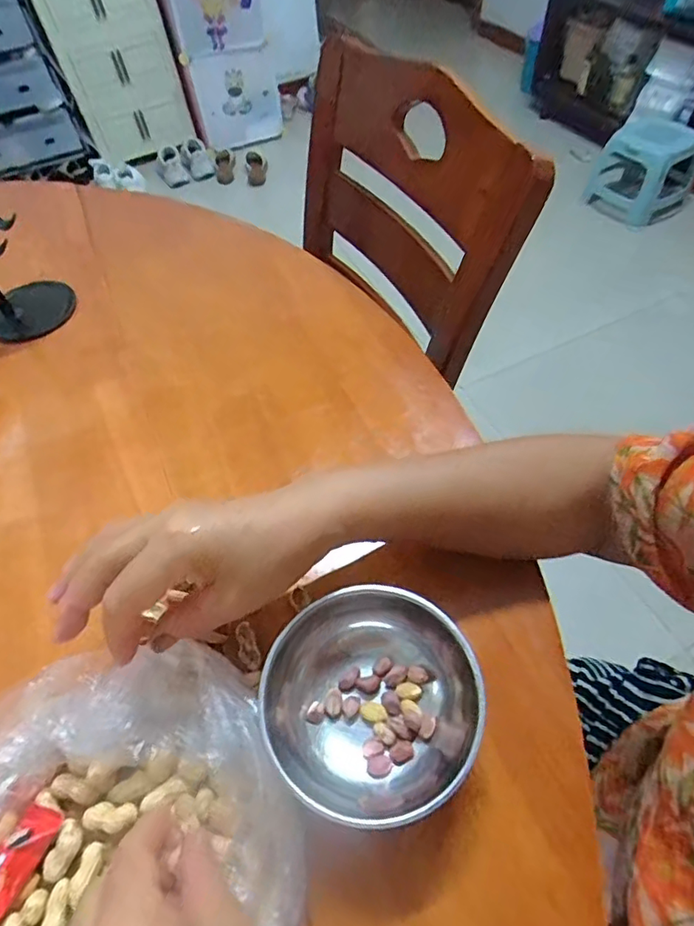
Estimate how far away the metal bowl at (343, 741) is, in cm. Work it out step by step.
Opposite edges: (371, 584), (371, 830)
Actual size ≈ 14.1 cm
Apparent size = 830 - 584 = 246 px
Focal length ≈ 520 px
Depth = focal length × actual size / apparent size = 520 × 14.1 / 246 = 29.8 cm
